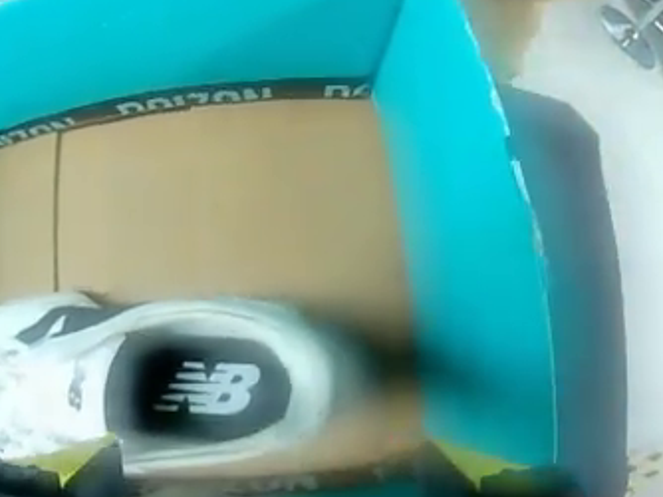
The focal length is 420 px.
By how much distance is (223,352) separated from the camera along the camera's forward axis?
22.0cm

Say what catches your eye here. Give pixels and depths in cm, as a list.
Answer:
- white shoe [132,388]: 17.6 cm

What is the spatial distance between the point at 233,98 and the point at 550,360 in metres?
0.26

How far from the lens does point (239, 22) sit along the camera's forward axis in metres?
0.21

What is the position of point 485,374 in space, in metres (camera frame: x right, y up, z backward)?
(0.076, -0.059, -0.187)

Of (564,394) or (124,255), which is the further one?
(564,394)

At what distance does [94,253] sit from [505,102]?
35.7 centimetres

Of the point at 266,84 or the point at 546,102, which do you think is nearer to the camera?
the point at 266,84

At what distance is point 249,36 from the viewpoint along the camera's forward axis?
0.23 m

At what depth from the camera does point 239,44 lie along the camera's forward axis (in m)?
0.23

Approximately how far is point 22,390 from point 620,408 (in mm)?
450

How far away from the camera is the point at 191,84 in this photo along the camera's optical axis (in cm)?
26.4

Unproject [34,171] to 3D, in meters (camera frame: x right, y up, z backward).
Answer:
(-0.229, 0.067, -0.266)

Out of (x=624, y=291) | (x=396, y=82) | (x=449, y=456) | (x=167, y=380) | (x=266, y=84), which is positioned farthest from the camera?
(x=624, y=291)

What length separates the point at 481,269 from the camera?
0.615 feet

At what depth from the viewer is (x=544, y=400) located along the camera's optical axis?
0.14 metres

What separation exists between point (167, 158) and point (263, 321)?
163 millimetres

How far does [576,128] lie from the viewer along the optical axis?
1.134 feet
